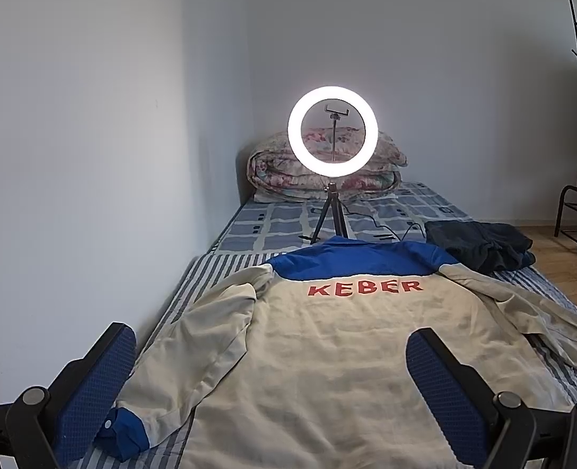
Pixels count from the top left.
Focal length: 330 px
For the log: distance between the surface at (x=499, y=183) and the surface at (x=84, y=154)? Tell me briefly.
Approximately 96.8 inches.
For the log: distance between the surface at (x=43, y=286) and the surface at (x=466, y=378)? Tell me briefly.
Approximately 17.6 inches.
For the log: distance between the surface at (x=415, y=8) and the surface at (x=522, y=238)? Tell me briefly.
Approximately 65.9 inches.
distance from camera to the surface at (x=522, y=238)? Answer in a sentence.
The depth is 29.8 inches.
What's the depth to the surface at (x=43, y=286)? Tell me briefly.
About 13.1 inches from the camera.
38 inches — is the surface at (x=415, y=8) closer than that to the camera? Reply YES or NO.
NO
